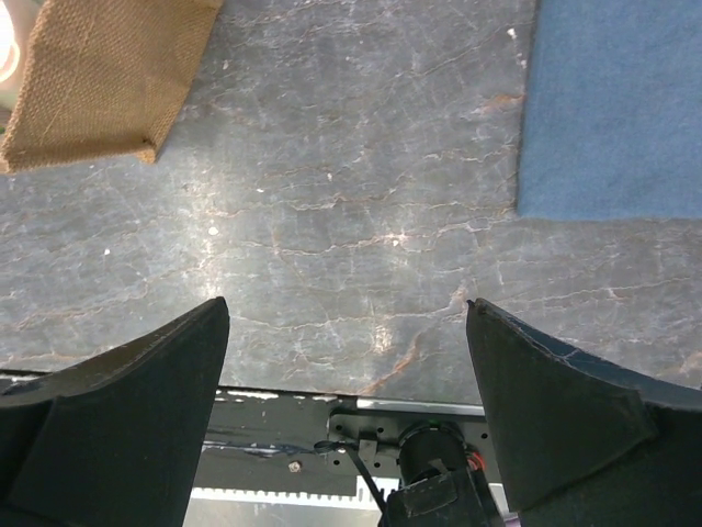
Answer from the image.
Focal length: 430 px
- measured distance the blue cloth at pixel (614, 110) to the spot at (97, 484) (mm): 376
- the spot at (280, 38) → the spot at (159, 306) length (mm): 252
- measured depth of the blue cloth at pixel (614, 110) (mm): 317
